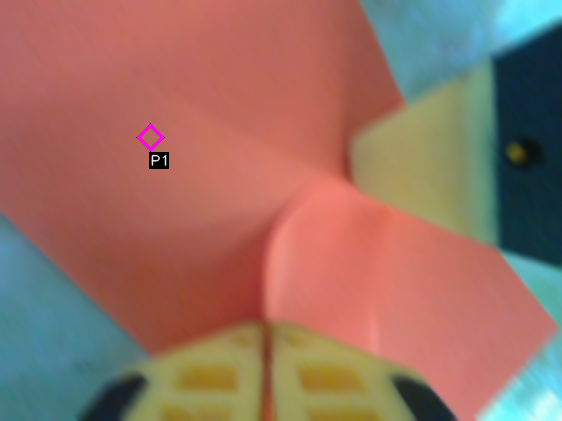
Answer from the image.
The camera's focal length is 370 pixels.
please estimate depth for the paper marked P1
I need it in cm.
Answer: 7.7 cm.
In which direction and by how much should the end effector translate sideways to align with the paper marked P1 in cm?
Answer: Left by 2.5 cm.
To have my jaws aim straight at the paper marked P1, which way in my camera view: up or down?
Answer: Up.
